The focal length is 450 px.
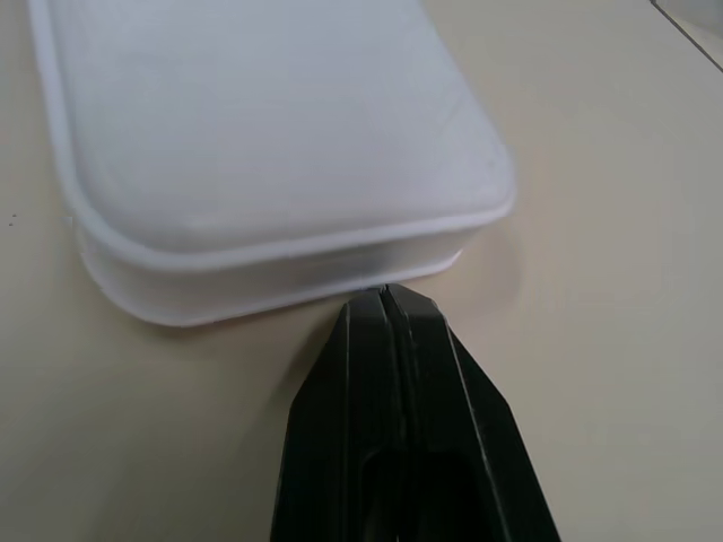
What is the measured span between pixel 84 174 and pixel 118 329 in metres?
0.031

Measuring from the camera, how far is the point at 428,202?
83 mm

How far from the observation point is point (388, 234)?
7.8 cm

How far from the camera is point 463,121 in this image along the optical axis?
0.099 meters

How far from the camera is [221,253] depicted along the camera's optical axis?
2.61 inches

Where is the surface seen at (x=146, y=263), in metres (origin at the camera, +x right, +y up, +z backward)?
(-0.031, 0.001, -0.065)

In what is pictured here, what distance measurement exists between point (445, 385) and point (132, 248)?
0.161 ft

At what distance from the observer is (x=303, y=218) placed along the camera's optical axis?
7.0 cm

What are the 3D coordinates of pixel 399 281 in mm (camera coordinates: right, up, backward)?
(10, -3, -105)

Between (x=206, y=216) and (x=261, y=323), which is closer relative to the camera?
(x=206, y=216)

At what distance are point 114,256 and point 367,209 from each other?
40 mm

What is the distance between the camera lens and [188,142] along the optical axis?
0.070 meters

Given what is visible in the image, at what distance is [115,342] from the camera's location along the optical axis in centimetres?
8.3

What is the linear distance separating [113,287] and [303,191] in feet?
0.137

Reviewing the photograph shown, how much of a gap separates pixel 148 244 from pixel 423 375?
0.043m

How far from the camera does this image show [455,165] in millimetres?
90

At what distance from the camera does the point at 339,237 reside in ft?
0.240

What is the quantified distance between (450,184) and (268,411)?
0.184ft

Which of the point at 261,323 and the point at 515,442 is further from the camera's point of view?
the point at 261,323

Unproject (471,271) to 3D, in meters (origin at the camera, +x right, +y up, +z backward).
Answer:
(0.029, 0.000, -0.112)
